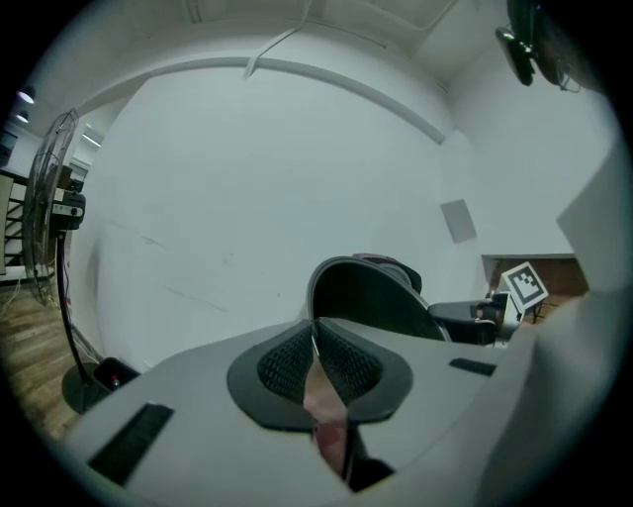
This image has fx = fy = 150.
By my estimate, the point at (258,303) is 49 centimetres from the camera.
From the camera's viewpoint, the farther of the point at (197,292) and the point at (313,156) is the point at (313,156).
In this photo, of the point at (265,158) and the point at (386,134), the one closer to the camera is the point at (265,158).
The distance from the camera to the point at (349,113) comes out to 57 centimetres.
